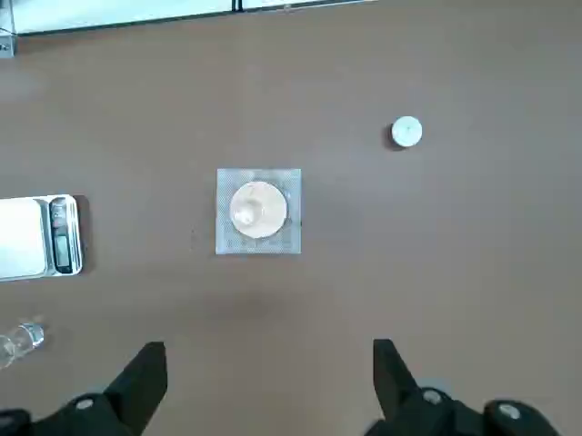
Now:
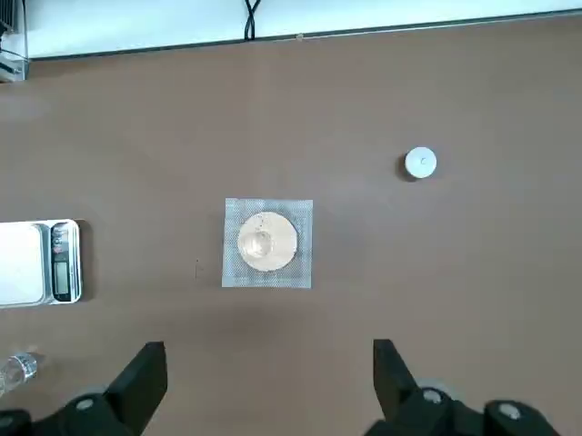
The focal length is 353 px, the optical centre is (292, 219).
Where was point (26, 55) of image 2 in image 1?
[14, 31]
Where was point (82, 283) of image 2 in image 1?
[82, 256]
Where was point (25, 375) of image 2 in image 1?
[33, 343]
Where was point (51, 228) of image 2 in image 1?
[49, 203]
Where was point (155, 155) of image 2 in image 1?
[147, 130]
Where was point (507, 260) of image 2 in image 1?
[490, 225]
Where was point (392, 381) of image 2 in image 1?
on the gripper
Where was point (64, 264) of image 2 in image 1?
[63, 238]
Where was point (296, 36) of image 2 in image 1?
[283, 7]
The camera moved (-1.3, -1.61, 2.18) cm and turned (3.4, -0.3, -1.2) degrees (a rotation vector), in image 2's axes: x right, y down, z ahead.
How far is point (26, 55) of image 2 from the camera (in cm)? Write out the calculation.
Match in image 1: (14, 31)
Lens distortion: small
Corrected for the turn = (14, 31) rotated by (-3.4, 0.3, 1.2) degrees = (29, 52)
Disparity in x = 29 - 26 = 3 px, too small to triangulate
Depth by eye ≈ 65.4 cm
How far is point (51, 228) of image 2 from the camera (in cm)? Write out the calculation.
Match in image 1: (49, 203)
Lens distortion: small
Corrected for the turn = (49, 203) rotated by (-3.4, 0.3, 1.2) degrees = (52, 219)
Disparity in y = 219 - 228 = -9 px, too small to triangulate
Depth by eye ≈ 61.5 cm
